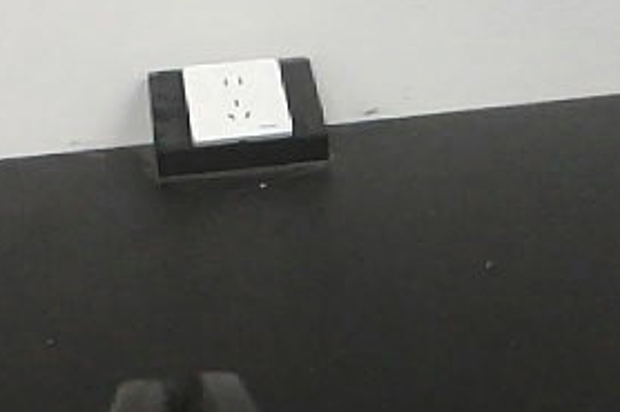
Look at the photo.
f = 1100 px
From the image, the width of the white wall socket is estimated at 3.3 inches.
